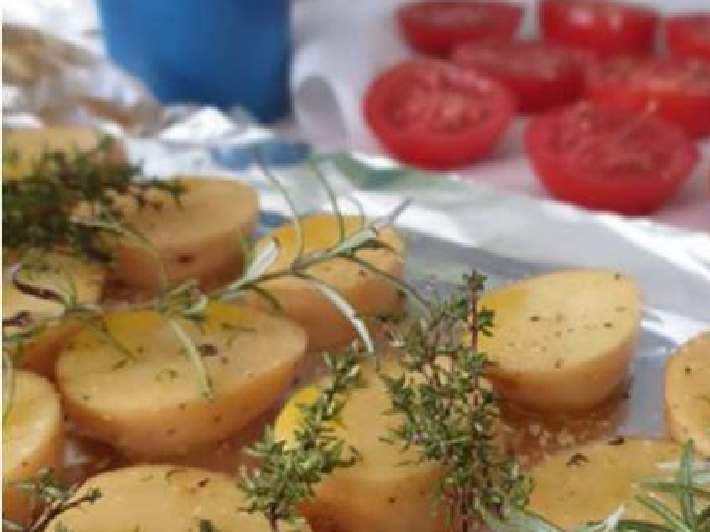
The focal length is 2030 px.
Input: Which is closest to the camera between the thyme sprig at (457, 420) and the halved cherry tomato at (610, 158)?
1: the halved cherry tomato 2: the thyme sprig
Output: 2
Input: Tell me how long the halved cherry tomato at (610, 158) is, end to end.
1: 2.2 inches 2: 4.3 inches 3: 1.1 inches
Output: 1
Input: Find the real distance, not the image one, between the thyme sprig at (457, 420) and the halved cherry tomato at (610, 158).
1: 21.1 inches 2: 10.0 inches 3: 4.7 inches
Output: 2
